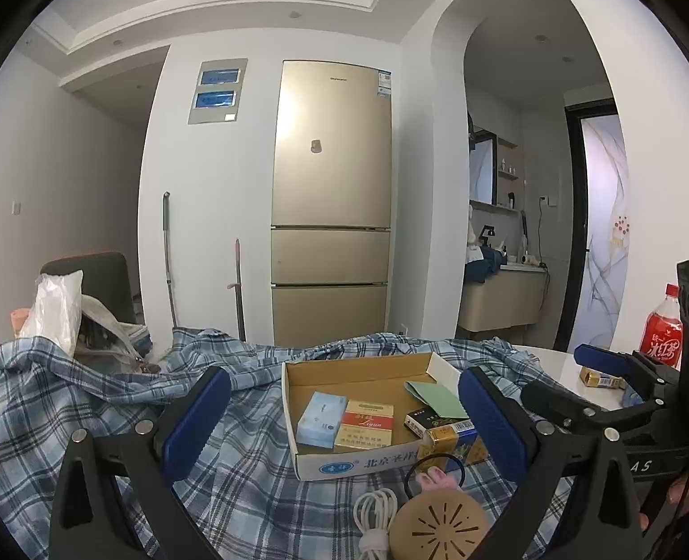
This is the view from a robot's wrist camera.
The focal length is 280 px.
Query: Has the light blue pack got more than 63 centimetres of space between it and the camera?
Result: no
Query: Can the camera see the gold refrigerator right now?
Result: yes
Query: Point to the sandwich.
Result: The camera can't see the sandwich from here.
